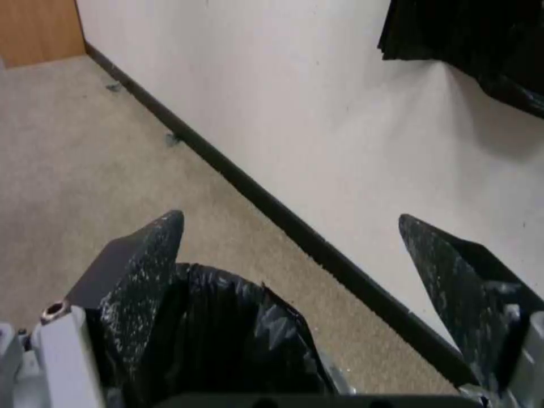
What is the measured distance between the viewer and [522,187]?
0.362 m

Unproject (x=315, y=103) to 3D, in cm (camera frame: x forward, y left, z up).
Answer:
(54.1, -8.6, 15.1)

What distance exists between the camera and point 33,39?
1.269 metres

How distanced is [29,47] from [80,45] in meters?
0.200

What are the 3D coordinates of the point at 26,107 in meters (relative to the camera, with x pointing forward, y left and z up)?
(1.058, 0.954, 0.287)

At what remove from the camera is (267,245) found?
2.190ft

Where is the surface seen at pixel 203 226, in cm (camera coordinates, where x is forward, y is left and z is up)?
(69.2, 17.2, -4.0)

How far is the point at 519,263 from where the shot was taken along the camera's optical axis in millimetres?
391

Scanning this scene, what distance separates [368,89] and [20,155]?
3.529 feet

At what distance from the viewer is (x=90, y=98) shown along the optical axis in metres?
1.140

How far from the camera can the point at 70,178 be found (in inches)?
33.35

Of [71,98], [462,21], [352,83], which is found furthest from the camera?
[71,98]

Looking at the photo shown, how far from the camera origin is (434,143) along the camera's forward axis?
1.371 ft

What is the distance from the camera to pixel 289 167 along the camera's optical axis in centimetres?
64.6

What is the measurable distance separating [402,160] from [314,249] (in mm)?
267

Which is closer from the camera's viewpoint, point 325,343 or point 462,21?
point 462,21

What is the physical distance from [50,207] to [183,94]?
0.446 metres

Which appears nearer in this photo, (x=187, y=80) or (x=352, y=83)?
(x=352, y=83)

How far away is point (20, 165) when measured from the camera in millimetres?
866

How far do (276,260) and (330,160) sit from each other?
0.709 feet

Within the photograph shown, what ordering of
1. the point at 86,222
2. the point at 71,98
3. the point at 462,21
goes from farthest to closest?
the point at 71,98 → the point at 86,222 → the point at 462,21

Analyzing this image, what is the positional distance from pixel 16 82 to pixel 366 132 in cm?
145.7
